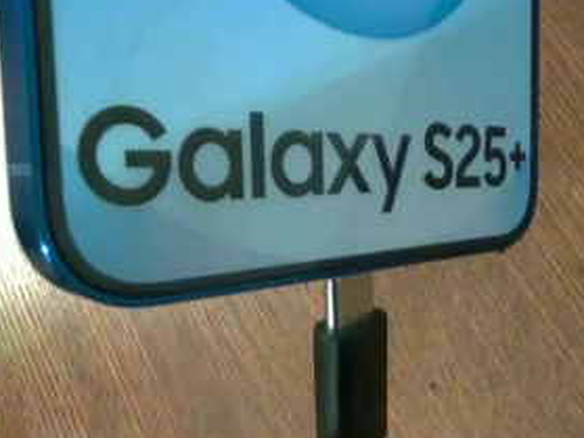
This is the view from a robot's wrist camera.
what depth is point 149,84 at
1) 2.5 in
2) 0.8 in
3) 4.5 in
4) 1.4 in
1) 2.5 in
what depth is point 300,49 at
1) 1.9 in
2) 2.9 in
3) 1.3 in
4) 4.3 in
2) 2.9 in
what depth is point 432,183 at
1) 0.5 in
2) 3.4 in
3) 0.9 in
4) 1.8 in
2) 3.4 in
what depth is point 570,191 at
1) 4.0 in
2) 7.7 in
2) 7.7 in
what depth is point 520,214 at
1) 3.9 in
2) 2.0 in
1) 3.9 in
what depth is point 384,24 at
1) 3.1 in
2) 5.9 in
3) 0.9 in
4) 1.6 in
1) 3.1 in
